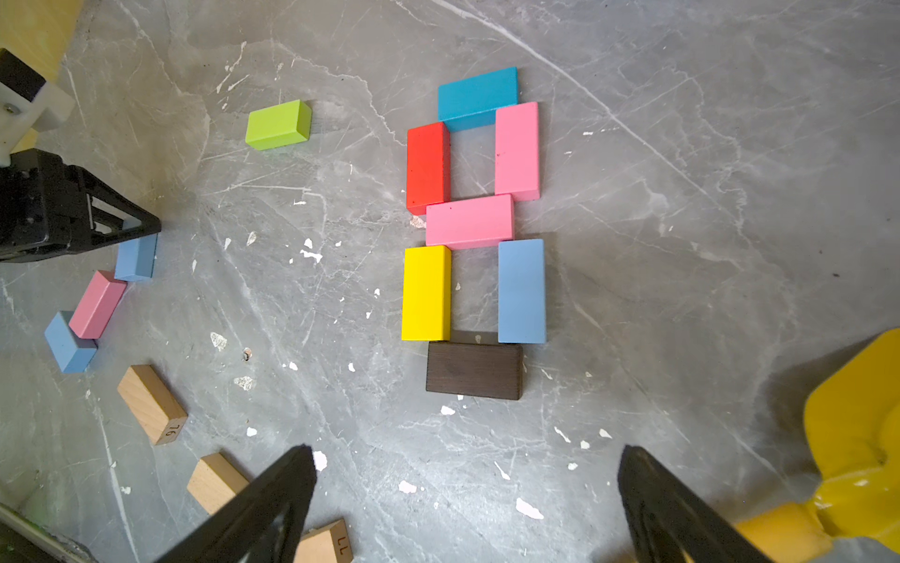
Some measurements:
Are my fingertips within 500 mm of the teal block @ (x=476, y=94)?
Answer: Yes.
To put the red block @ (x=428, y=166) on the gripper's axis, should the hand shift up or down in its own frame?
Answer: Up.
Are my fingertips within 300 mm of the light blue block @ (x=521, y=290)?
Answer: Yes.
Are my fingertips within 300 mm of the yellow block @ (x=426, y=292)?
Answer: Yes.
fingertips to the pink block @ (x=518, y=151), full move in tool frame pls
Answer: Right 37 mm, then up 66 mm, then forward 163 mm.
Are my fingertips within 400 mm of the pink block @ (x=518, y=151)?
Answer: Yes.
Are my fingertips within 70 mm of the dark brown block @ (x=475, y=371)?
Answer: No.
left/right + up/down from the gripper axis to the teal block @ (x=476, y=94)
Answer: Right 10 mm, then up 99 mm.
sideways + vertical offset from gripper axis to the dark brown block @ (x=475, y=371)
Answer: Right 8 mm, then down 44 mm.
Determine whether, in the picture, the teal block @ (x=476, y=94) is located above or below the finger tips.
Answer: Above.
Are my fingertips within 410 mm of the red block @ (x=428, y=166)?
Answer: Yes.
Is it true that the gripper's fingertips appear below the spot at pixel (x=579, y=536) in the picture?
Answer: No.
